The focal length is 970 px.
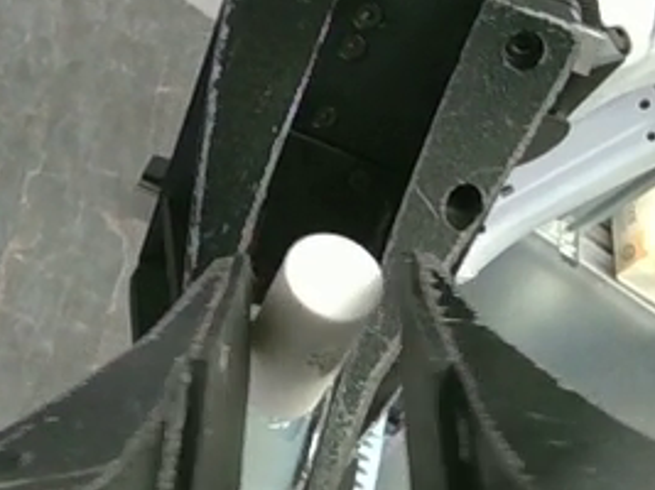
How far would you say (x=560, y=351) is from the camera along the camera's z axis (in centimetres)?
86.9

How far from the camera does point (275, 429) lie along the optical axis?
0.158 m

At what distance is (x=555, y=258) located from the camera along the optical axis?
0.934 metres

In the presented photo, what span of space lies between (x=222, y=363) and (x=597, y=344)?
33.33 inches

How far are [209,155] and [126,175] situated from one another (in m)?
0.511

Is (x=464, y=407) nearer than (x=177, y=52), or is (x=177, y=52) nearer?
(x=464, y=407)

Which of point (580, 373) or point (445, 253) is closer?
point (445, 253)

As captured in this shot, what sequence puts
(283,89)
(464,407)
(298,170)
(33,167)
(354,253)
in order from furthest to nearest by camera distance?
(33,167), (298,170), (283,89), (354,253), (464,407)

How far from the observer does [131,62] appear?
734mm

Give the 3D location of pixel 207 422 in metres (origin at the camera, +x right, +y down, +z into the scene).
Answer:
(-0.011, 0.016, 0.091)

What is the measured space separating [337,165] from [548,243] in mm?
752

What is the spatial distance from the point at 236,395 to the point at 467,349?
29 millimetres

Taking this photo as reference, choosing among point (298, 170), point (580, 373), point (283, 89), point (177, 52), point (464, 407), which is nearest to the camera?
point (464, 407)

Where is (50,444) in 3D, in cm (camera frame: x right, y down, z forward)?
(-2.2, 1.6, 8.0)

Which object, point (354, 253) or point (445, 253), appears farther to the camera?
point (445, 253)

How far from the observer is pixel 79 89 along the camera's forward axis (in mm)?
692

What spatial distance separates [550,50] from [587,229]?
832 millimetres

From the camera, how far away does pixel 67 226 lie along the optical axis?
63.1cm

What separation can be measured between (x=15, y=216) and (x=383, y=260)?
1.549ft

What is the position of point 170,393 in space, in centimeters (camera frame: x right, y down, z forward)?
(-1.5, 1.4, 9.2)

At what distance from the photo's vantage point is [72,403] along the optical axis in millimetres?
91

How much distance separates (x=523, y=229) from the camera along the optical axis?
0.583 meters

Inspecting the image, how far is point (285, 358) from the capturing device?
0.145m
